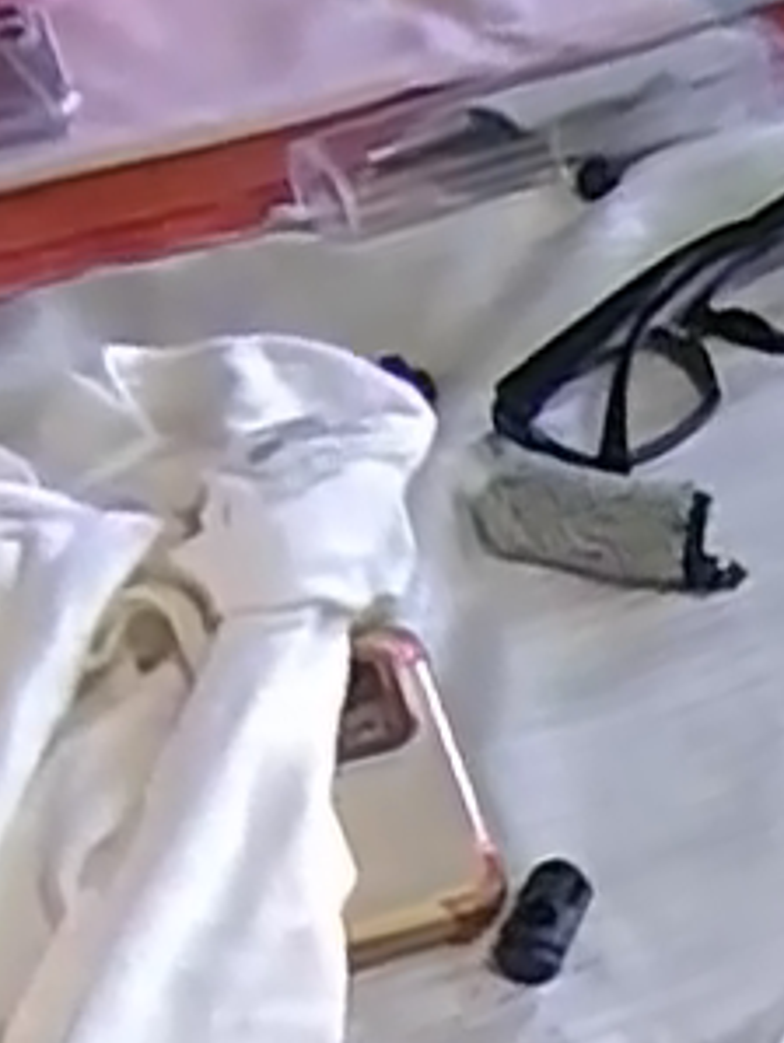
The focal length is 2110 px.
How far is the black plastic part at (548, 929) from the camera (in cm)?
42.1
